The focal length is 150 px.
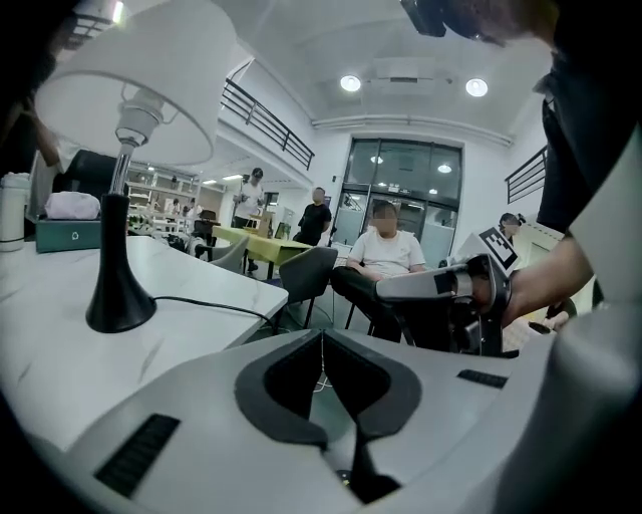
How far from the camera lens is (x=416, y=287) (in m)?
0.127

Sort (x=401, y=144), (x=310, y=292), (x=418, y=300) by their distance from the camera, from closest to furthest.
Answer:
(x=418, y=300) → (x=310, y=292) → (x=401, y=144)

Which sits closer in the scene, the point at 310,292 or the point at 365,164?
the point at 310,292

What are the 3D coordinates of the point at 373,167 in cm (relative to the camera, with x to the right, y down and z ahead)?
(163.5, -271.3, 406.9)

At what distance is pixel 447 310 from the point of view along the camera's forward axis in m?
0.135

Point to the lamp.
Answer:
(112, 261)

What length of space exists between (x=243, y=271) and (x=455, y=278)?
252.5 cm

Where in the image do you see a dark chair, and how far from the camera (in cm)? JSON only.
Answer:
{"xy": [301, 276], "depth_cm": 87.3}

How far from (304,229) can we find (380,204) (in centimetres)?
144.9

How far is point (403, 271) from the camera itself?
1.052 meters

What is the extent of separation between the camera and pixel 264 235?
4.718 ft

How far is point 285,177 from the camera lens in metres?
4.077

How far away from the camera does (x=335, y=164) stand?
4284mm

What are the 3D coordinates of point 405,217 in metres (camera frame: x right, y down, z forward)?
(2.311, -1.048, 3.684)

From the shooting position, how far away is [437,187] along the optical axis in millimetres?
3248

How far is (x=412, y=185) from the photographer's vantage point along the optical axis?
3565mm

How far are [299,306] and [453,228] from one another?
4.155m

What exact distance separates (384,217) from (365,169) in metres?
3.994

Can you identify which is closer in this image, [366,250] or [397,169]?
[366,250]
